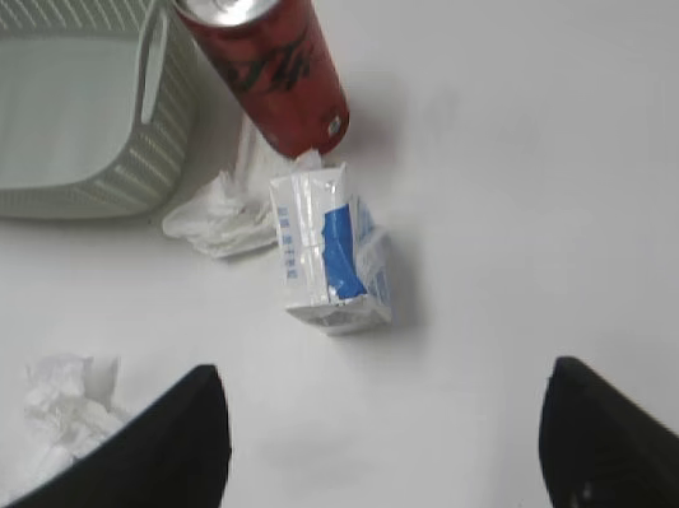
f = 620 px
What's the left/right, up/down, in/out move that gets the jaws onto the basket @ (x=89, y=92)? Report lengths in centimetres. 18.9cm left, 1.6cm up and 33.3cm forward, relative to the hand.
